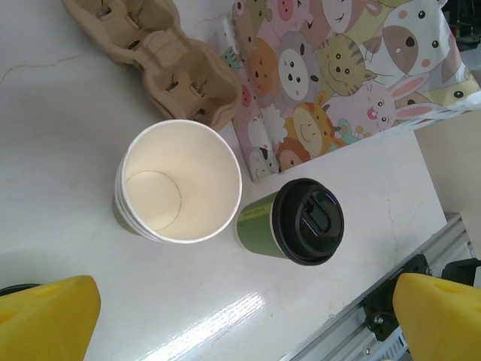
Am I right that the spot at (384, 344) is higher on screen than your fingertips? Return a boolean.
false
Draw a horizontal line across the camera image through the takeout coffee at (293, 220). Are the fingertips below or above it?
below
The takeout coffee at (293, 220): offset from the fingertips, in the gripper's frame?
4.6 cm to the right, 8.1 cm down, 16.2 cm forward
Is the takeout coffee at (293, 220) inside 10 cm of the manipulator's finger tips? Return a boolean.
false
